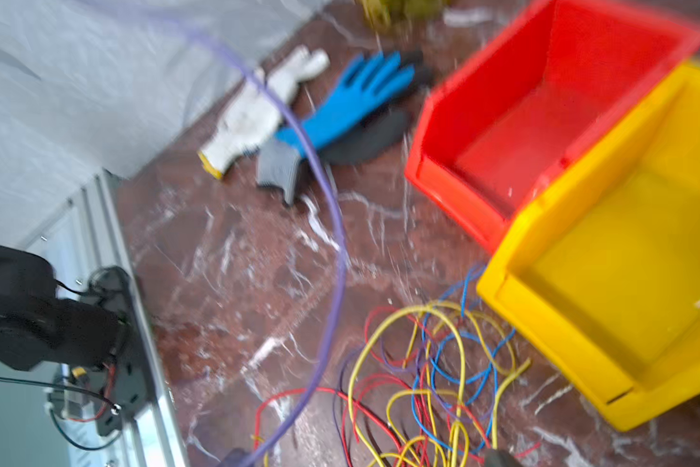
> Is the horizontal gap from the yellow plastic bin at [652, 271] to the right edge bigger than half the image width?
no
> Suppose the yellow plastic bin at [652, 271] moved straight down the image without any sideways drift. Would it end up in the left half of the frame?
no
